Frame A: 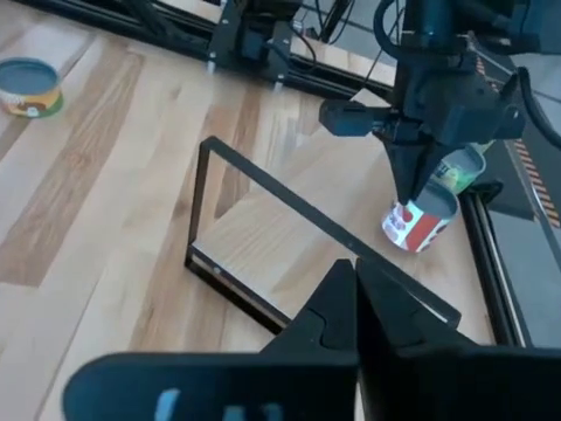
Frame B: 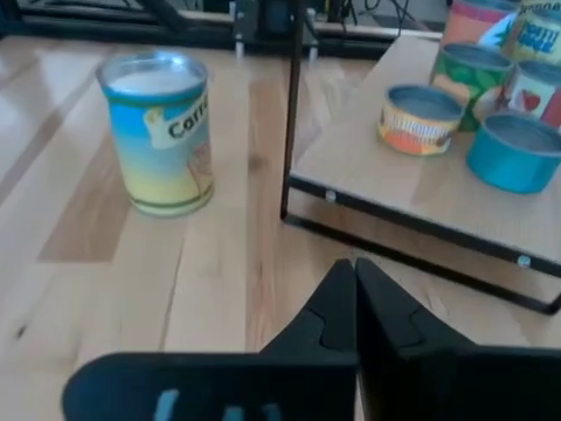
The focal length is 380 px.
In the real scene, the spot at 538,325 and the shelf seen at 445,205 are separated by 97 mm, point to point.
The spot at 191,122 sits 256 mm from the camera.
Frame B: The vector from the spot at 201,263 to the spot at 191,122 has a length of 95 mm.
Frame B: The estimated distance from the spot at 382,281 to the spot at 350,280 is 8 mm.
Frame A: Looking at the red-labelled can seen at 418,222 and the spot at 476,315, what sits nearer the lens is the red-labelled can seen at 418,222.
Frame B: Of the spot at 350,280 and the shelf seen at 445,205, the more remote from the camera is the shelf seen at 445,205.
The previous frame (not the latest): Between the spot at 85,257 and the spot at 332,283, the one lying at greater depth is the spot at 85,257.
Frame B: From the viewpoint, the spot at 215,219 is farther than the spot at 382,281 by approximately 208 mm.
